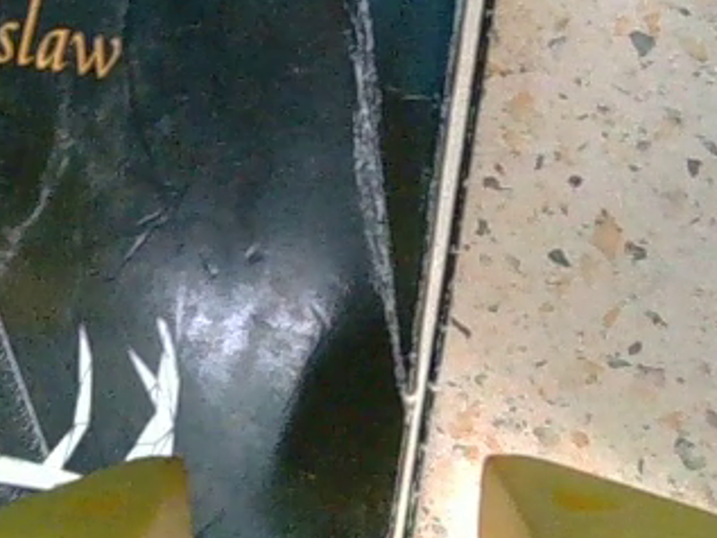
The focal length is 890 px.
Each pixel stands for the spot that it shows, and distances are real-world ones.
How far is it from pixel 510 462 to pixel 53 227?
0.066 meters

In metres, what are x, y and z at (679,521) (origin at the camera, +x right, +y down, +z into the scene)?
(0.027, 0.021, 0.077)

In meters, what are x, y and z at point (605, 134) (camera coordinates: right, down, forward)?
(0.028, -0.016, 0.102)

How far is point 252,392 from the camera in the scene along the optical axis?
0.115 metres

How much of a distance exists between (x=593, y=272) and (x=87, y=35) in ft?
0.226

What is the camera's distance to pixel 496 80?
0.343 ft

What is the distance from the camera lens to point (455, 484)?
0.117 m

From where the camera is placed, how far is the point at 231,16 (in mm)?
103

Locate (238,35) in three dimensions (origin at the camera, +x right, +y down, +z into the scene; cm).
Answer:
(-1.4, -2.8, 10.4)

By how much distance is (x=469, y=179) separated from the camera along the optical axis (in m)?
0.108

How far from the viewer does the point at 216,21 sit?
0.104m

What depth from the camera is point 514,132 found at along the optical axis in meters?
0.105

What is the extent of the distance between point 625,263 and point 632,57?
0.024 m

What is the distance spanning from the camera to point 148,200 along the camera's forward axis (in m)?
0.112

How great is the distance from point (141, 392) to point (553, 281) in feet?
0.181

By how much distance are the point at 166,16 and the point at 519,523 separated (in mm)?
70

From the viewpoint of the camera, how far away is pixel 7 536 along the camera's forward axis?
7.4cm

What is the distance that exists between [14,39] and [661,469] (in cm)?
9.7
